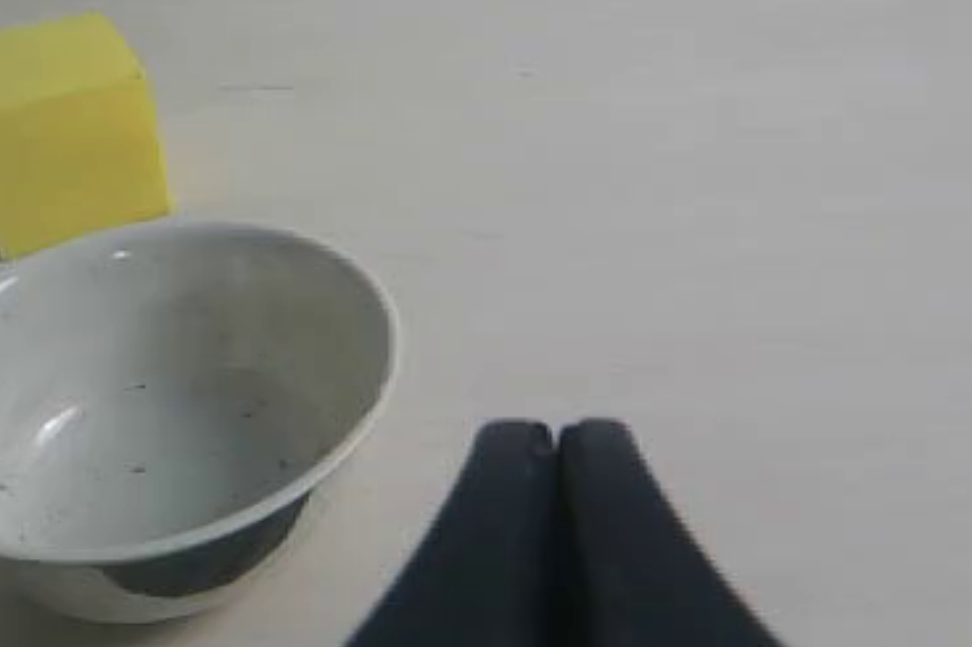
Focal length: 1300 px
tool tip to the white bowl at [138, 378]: 10.6 in
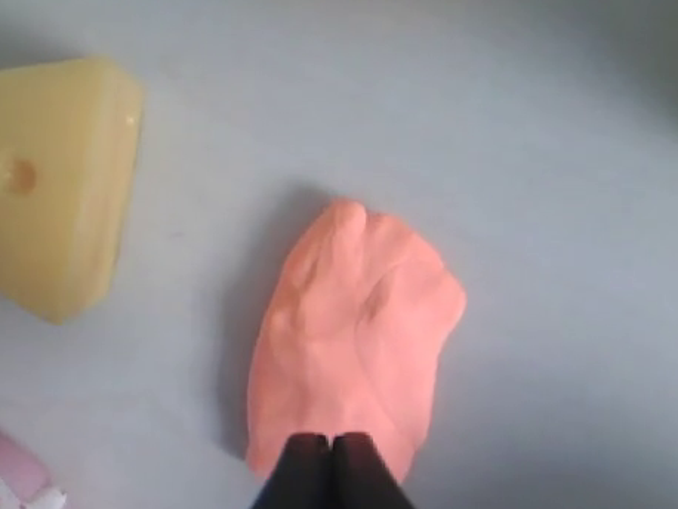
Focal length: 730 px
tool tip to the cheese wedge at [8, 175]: 3.6 in
